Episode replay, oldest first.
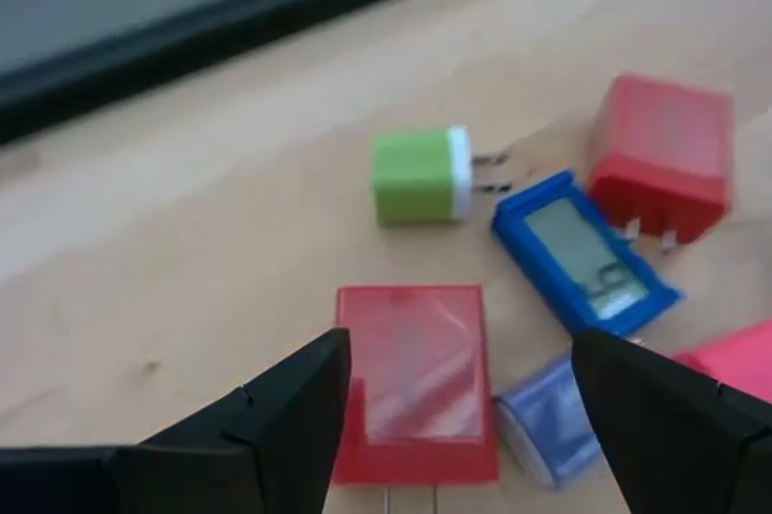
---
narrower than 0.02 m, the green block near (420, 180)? No
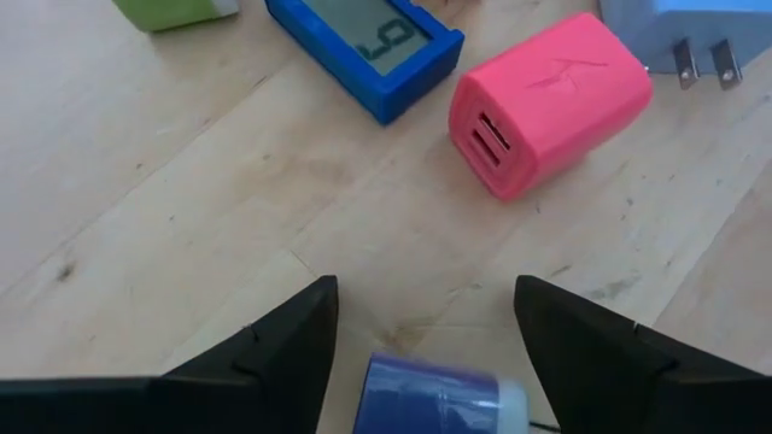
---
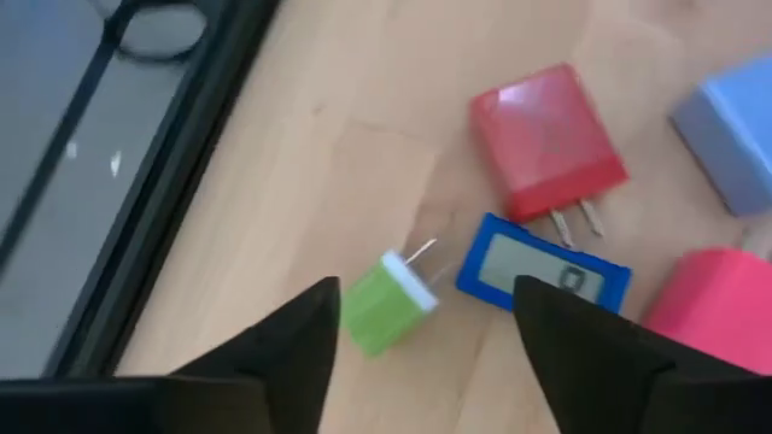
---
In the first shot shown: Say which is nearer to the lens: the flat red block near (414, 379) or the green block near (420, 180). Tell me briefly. The flat red block sits closer.
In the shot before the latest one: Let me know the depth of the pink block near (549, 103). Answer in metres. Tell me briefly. I'd estimate 0.091 m.
